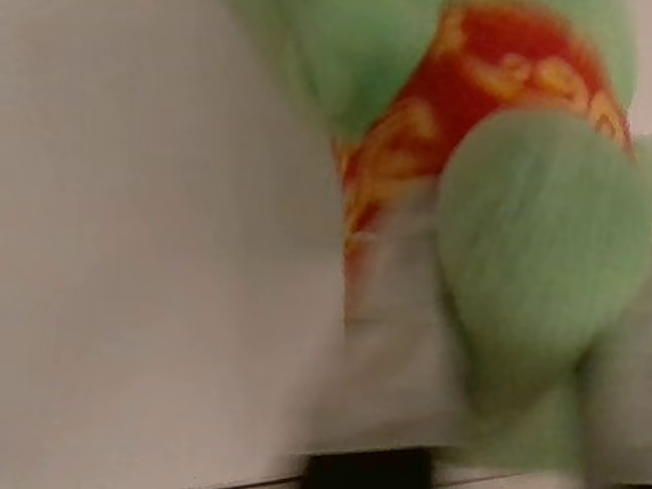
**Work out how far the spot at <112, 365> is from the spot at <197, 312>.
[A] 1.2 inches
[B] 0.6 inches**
[A]

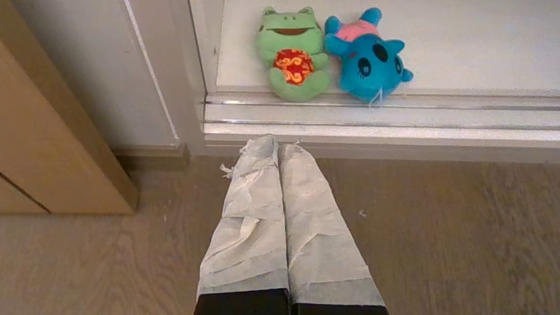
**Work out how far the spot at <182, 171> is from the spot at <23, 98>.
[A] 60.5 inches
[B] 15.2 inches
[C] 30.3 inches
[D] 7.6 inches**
[B]

